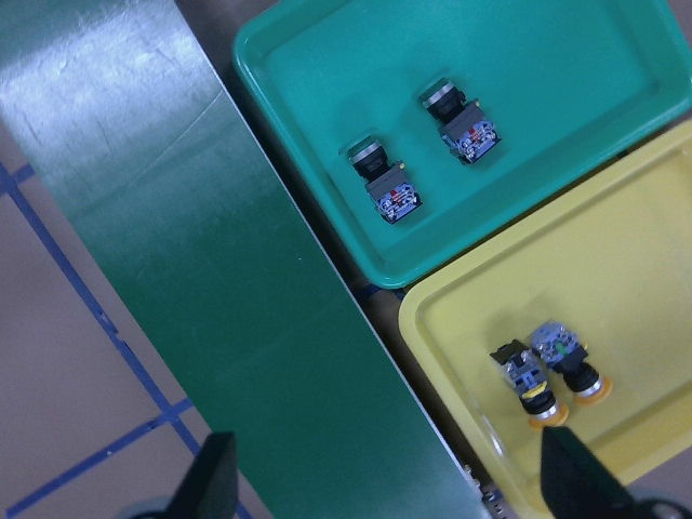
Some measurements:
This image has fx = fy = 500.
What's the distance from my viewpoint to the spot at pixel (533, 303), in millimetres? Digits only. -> 462
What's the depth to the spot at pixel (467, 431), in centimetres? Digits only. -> 44.2
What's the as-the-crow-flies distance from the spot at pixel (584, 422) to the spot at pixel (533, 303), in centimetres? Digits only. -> 12.8
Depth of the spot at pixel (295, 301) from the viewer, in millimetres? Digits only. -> 382
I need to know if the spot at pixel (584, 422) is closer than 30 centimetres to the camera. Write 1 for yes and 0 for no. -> 0
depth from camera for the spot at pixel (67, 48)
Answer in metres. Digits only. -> 0.357
